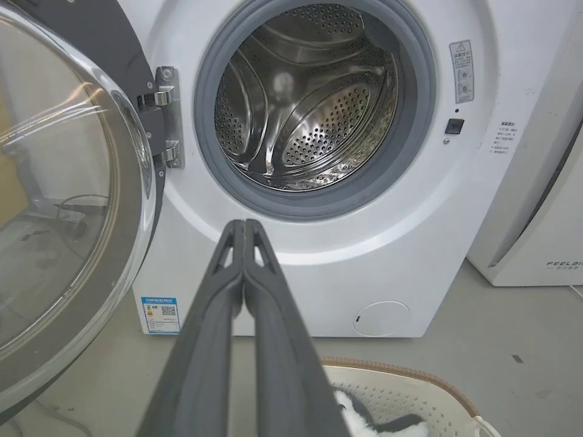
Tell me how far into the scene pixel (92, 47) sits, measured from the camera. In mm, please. about 237 mm
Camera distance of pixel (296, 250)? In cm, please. about 53.6 cm
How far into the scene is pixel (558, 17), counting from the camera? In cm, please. about 37.4 cm
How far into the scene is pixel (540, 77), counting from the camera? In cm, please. about 41.1 cm
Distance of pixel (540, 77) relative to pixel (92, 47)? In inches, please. about 21.1 in
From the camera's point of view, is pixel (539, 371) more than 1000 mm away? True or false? false
